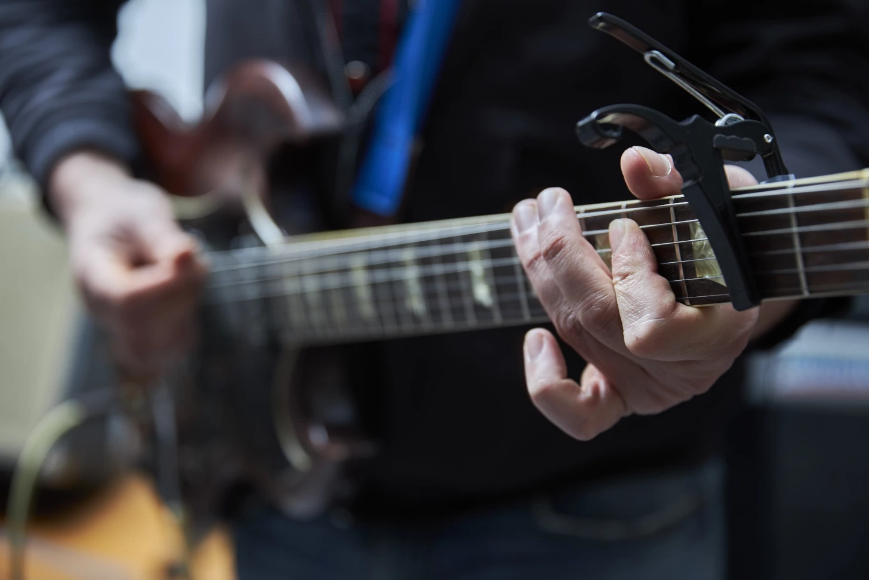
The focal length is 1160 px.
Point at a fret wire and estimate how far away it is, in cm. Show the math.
Location: (798, 247)
Edge pixels: (790, 195), (804, 295)
Size in the image = √((804 − 790)² + (295 − 195)²) = 101 px
Physical size ≈ 4.3 cm
Distance = focal length × physical size ÷ size in the image = 1160 × 4.3 ÷ 101 = 49.4 cm
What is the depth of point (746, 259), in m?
0.498
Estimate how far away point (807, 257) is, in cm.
49.0
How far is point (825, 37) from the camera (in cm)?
71.0
